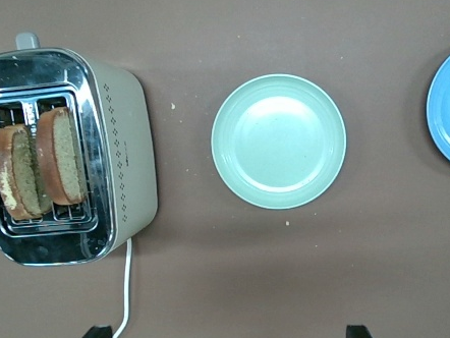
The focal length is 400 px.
How long is the slice at (56, 145) in actual size?
~10.2 centimetres
Looking at the slice at (56, 145), how wide is it?
~4.3 centimetres
Ignore everything else; how wide is the mint-green plate?
~19.7 centimetres
How far are the slice at (56, 145) and the mint-green plate at (278, 131) from each other?
~31.0 centimetres
Give the depth of the slice at (56, 145) relative to the camera.
~40.7 centimetres
